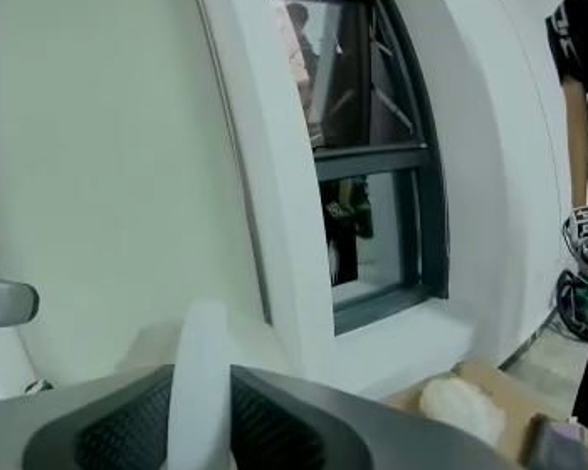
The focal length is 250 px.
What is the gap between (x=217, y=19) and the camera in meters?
0.54

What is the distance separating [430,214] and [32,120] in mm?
1520

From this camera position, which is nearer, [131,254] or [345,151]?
[131,254]

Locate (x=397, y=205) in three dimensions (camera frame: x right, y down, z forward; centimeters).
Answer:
(51.3, -14.5, 129.4)

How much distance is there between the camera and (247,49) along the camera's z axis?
0.47 metres

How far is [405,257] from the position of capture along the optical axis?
1.32 meters

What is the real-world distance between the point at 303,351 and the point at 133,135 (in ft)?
2.34

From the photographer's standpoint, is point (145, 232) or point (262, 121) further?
point (145, 232)

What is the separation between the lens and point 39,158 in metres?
0.46

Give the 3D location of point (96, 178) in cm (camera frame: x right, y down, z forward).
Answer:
(-51.4, -16.4, 53.4)

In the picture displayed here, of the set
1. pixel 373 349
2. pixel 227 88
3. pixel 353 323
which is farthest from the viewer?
pixel 353 323

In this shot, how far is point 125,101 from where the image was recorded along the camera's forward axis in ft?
1.78

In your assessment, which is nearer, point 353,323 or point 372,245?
point 353,323

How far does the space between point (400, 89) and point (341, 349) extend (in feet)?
3.59

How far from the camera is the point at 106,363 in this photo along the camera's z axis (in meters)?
0.57

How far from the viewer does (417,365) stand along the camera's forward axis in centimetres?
78.8

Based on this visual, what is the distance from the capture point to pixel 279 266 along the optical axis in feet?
2.03

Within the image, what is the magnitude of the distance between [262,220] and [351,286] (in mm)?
719

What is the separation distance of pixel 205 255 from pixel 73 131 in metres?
0.52

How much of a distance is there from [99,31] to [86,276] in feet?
2.46

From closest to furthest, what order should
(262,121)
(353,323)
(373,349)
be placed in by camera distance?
1. (262,121)
2. (373,349)
3. (353,323)

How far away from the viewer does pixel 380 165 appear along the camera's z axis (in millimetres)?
997

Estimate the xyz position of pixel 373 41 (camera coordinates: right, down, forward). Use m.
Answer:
(0.423, -0.886, 1.072)
